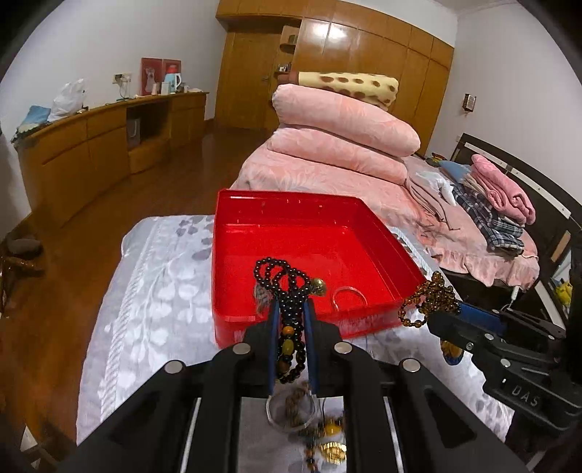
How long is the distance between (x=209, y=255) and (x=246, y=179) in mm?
496

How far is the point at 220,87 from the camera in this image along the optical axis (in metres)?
2.911

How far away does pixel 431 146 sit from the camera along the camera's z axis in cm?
261.2

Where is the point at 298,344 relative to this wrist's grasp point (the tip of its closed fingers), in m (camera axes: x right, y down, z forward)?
(0.004, 0.012, -0.030)

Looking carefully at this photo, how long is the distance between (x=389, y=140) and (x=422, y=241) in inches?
16.96

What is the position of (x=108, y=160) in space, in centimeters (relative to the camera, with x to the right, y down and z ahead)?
(-123.7, -59.2, 104.6)

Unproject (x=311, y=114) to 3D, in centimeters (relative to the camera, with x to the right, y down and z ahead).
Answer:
(7.7, -51.6, 75.2)

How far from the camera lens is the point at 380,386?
55mm

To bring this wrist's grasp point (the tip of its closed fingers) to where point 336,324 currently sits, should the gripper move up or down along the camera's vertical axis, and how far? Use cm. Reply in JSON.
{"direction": "down", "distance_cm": 3.7}

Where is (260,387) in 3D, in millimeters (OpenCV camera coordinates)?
(-10, 47, 64)

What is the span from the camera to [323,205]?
38.2 cm

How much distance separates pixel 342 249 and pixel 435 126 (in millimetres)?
3501

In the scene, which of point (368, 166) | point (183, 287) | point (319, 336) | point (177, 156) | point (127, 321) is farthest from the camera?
point (177, 156)

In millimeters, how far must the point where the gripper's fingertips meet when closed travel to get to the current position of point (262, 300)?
116

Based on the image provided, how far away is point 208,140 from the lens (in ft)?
7.895

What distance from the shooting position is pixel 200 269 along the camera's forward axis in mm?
277

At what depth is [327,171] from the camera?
0.831 meters

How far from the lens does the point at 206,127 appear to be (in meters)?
2.954

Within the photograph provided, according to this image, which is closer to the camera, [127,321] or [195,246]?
[127,321]

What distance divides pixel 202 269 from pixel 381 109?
97.8cm

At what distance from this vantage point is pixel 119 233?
93.5 centimetres

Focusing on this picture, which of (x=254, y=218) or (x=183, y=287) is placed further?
(x=254, y=218)

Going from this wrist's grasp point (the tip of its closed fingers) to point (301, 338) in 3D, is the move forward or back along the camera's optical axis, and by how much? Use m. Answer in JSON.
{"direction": "back", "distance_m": 0.024}

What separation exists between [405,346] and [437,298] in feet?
0.448

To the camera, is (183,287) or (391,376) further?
(183,287)

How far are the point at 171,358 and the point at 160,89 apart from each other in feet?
7.387

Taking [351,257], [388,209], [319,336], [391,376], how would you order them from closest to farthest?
1. [391,376]
2. [319,336]
3. [351,257]
4. [388,209]
